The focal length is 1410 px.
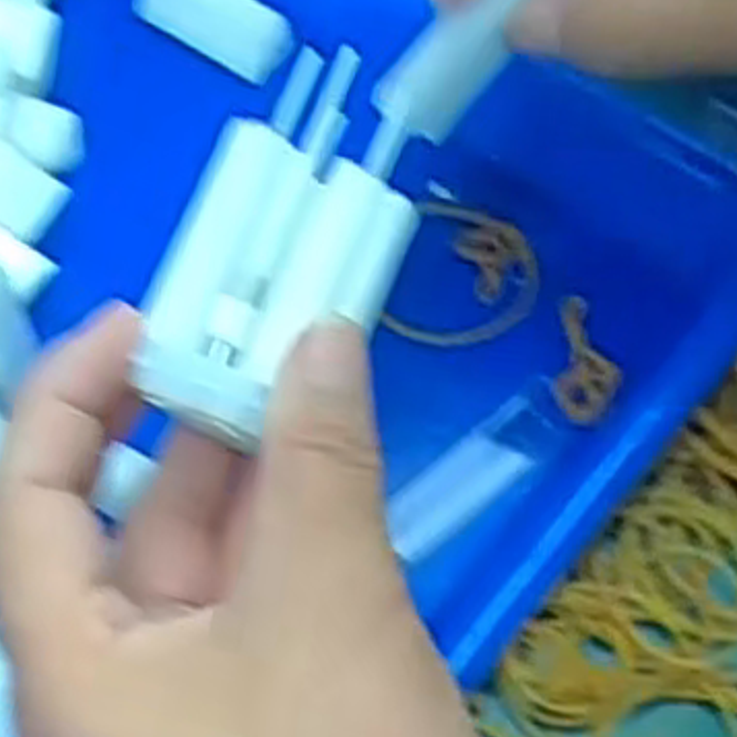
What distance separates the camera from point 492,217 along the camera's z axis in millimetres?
395

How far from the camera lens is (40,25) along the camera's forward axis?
15.44 inches

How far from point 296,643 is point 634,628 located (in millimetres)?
135

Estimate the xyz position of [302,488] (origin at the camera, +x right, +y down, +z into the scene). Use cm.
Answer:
(-1.1, 2.1, 24.1)

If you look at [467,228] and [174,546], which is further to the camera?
[467,228]

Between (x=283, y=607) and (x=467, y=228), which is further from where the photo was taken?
(x=467, y=228)

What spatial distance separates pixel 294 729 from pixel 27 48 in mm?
238

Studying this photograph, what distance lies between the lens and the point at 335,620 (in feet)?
0.75

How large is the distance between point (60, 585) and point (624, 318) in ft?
0.73

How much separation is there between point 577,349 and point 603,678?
8.5cm

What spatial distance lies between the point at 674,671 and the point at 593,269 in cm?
12.3

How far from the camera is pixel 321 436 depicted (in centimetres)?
24.5

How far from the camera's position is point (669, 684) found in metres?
0.33

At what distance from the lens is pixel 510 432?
1.160 feet

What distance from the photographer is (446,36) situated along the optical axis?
31.6 cm

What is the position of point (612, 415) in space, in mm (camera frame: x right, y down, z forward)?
(61, 12, 363)

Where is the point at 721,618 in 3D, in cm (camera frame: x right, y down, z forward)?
(8.3, 6.0, 34.0)

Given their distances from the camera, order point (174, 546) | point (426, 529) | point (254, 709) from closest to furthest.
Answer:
point (254, 709)
point (174, 546)
point (426, 529)

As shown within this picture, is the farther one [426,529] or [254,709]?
[426,529]

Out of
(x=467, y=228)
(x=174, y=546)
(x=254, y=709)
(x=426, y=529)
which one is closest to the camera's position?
(x=254, y=709)

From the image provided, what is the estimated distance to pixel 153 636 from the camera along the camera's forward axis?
0.23m

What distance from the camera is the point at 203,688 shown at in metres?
0.22

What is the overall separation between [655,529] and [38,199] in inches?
6.96
